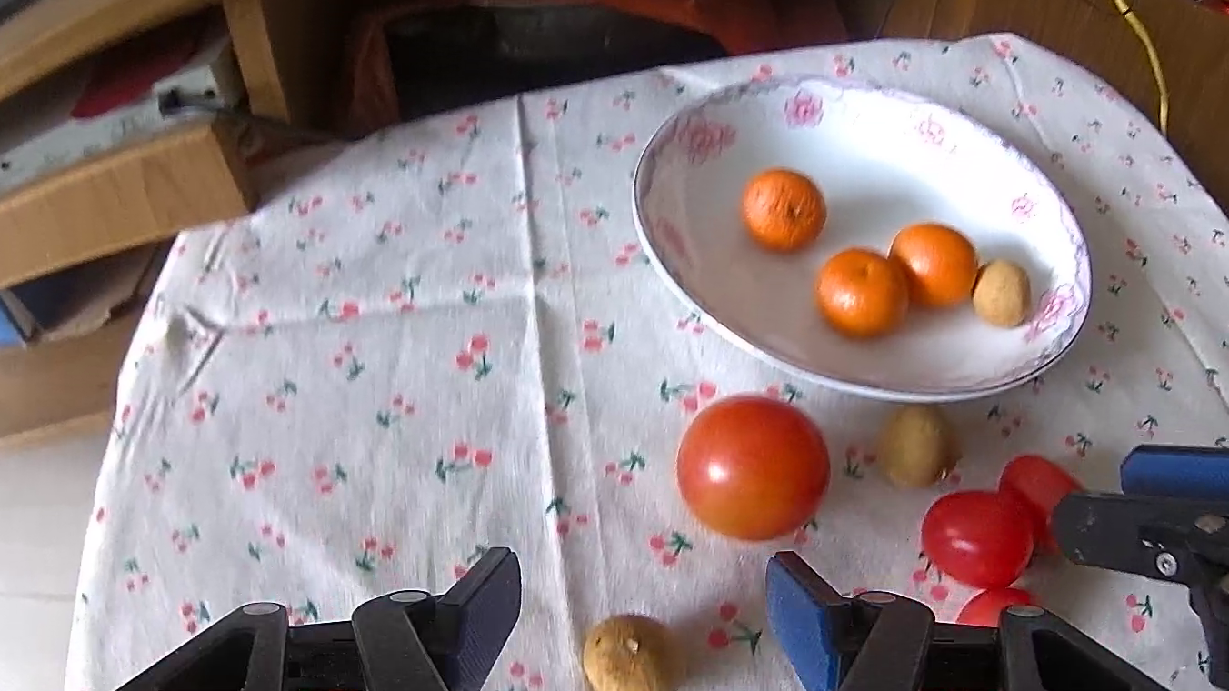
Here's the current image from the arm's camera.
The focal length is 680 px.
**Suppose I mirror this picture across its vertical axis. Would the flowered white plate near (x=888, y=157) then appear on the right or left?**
Left.

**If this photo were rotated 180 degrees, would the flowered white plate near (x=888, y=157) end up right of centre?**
No.

